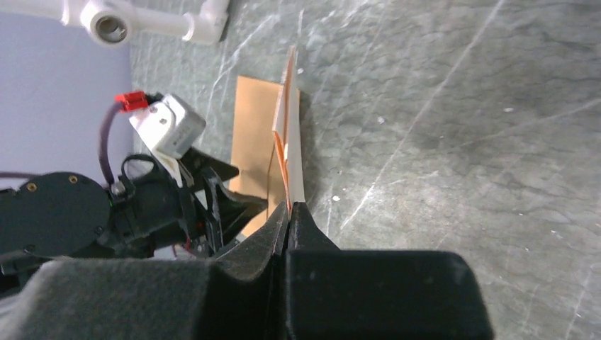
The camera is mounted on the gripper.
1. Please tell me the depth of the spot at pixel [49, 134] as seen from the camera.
Somewhere near 61.9 cm.
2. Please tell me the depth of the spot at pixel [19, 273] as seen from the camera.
Somewhere near 22.7 cm.
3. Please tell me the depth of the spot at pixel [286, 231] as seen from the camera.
Somewhere near 10.5 cm.
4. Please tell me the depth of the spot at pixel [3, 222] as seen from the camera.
Somewhere near 19.2 cm.
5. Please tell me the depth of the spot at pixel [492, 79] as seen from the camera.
Somewhere near 21.4 cm.
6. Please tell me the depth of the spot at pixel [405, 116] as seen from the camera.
Somewhere near 26.1 cm.
